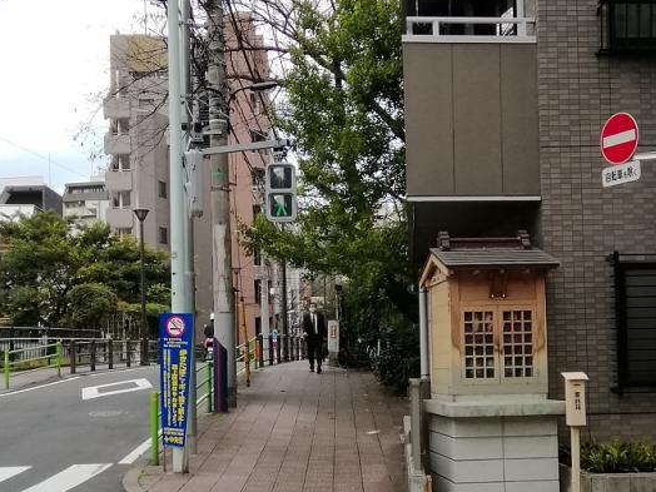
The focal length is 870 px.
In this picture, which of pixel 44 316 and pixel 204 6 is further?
pixel 44 316

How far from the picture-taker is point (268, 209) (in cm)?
1434

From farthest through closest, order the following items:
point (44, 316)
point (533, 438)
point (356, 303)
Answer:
point (44, 316)
point (356, 303)
point (533, 438)

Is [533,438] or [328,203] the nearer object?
[533,438]

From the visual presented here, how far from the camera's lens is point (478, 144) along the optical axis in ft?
34.6

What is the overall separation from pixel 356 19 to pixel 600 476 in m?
9.80

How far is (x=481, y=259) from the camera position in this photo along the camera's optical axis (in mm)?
8964

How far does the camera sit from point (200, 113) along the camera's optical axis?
18.3 m

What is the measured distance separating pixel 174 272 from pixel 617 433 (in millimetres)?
6205

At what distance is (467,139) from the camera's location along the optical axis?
34.6 feet

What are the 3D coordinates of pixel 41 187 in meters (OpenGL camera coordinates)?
(-25.25, 5.08, -77.00)

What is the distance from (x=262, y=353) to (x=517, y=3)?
24002 millimetres

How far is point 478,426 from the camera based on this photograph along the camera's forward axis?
877cm

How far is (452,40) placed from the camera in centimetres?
1058

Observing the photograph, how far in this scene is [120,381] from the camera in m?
25.1

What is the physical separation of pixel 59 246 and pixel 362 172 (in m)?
25.4

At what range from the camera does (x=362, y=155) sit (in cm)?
1646

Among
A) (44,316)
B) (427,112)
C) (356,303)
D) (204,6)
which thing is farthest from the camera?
(44,316)

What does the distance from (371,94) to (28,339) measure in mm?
22539

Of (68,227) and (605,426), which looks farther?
(68,227)

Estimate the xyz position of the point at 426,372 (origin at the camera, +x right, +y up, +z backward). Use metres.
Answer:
(1.19, -1.54, -10.40)

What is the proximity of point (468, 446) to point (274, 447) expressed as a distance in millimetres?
4759

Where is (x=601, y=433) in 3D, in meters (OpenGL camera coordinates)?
(3.21, -2.21, -10.04)
